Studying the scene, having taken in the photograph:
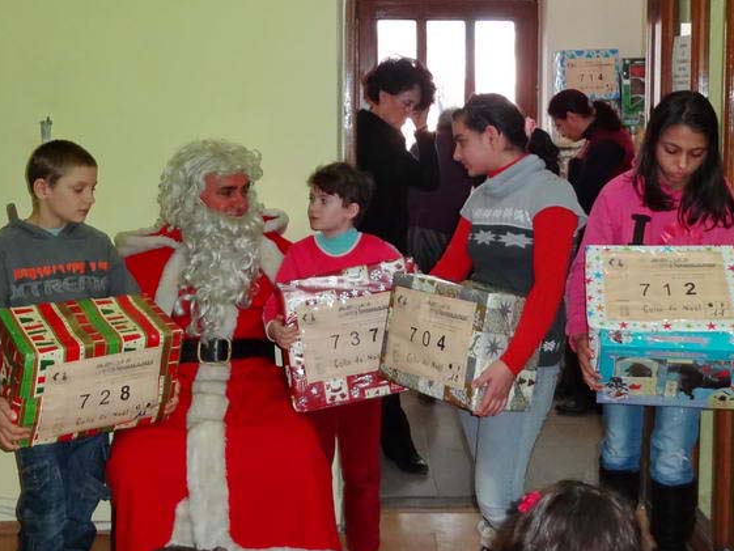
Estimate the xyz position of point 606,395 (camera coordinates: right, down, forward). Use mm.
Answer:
(567, 285, 2339)

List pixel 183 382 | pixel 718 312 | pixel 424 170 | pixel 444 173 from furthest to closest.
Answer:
pixel 444 173
pixel 424 170
pixel 183 382
pixel 718 312

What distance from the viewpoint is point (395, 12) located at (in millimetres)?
6909

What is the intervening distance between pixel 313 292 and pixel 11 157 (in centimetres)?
128

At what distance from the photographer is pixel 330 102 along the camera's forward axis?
126 inches

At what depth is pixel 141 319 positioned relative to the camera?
2476mm

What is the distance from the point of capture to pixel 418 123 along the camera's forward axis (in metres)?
3.88

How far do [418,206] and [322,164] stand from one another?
1980mm

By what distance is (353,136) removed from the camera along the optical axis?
3.25 m

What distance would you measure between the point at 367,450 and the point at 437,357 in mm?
576

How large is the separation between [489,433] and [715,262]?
2.18 feet

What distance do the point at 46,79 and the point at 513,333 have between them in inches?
70.2

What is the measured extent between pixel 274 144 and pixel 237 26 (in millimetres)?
388

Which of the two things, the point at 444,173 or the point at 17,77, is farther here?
the point at 444,173

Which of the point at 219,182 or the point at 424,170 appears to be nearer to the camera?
the point at 219,182

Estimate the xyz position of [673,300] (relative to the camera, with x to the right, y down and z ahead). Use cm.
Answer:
(70, 6, 226)

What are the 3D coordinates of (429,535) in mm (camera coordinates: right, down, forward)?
(219, 909, 3441)

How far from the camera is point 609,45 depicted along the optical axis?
687 cm

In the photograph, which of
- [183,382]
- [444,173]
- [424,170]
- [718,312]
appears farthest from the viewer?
[444,173]

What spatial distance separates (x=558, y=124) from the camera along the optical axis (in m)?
5.19

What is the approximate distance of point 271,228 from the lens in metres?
2.97

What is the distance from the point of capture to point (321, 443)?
277cm

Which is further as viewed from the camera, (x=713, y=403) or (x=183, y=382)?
(x=183, y=382)
